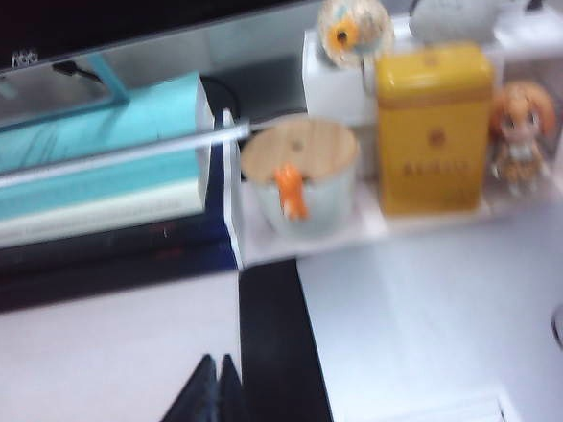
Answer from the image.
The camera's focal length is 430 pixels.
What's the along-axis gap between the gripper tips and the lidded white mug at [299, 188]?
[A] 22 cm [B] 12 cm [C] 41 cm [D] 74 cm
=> [A] 22 cm
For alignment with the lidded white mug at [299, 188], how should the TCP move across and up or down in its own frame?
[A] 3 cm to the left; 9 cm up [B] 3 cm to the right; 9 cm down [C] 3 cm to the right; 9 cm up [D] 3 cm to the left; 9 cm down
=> [B] 3 cm to the right; 9 cm down
